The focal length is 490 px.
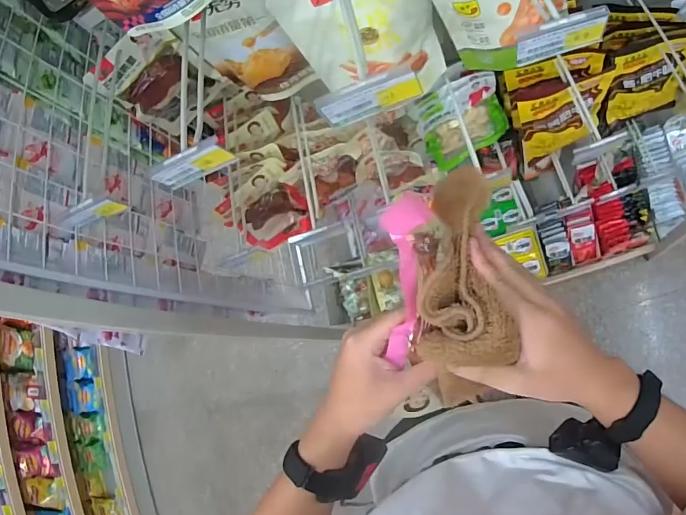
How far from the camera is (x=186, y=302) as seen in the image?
2.434ft

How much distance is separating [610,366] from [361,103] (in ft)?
0.964

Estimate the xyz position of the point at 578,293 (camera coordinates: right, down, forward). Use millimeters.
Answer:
(725, 126, 1380)

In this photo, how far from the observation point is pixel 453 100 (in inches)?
28.04

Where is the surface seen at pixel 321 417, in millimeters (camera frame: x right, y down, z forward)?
(-21, 139, 409)

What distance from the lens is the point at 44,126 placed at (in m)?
0.528

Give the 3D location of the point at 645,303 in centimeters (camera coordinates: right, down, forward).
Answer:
(94.4, 17.1, 131.6)

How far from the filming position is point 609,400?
329 millimetres

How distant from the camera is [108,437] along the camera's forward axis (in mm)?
1651

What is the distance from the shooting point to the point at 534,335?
346mm

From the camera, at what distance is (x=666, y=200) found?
3.544 feet

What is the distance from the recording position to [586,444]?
35.0 centimetres

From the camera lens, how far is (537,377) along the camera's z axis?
34.3cm

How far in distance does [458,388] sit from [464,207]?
5.87 inches
